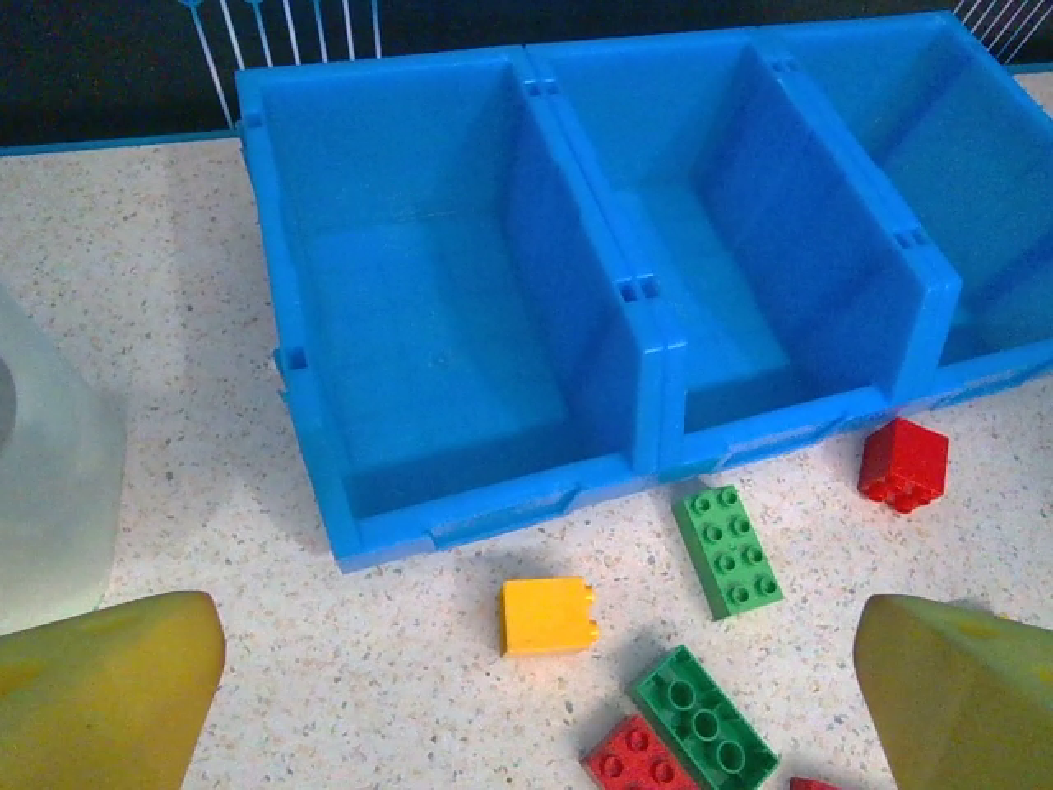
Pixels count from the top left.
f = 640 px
Which direction, right or left, would a robot push the green brick at pixel [728, 547] to get it to the yellow brick at pixel [547, 616]?
Answer: left
Is the green brick at pixel [728, 547] over 9 centimetres across? Return a boolean.
Answer: false
How far should the tray at pixel [650, 354] move left/right, up/down and forward/back, in the camera's frame, to reach where the yellow brick at pixel [547, 616] is? Answer in centimeters.
Answer: 4.3 centimetres to the left, 11.9 centimetres down and 2.2 centimetres forward
Image question: is the green brick at pixel [728, 547] up or down from the tray at pixel [650, 354]?
Answer: down
